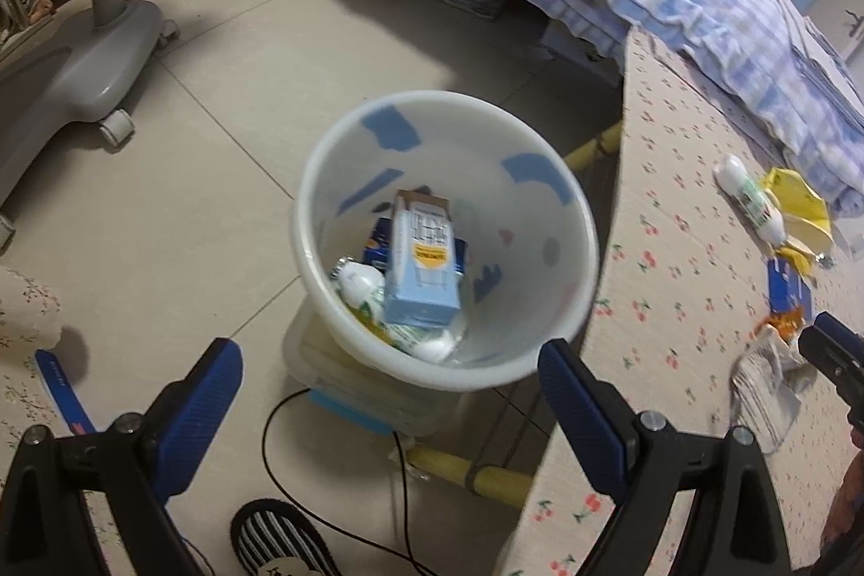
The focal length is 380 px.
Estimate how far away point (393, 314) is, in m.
0.27
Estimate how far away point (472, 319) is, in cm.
36.5
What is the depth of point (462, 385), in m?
0.17
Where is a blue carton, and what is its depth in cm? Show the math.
Location: (423, 278)
Opposite edges: (388, 257), (454, 261)
Size in the image = sqrt((454 - 388)^2 + (261 - 257)^2) = 66 px
Real size ≈ 5.1 cm
Depth = focal length * real size / size in the image = 380 * 5.1 / 66 = 29.4 cm
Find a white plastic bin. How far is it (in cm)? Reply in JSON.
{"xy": [521, 212], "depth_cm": 28.0}
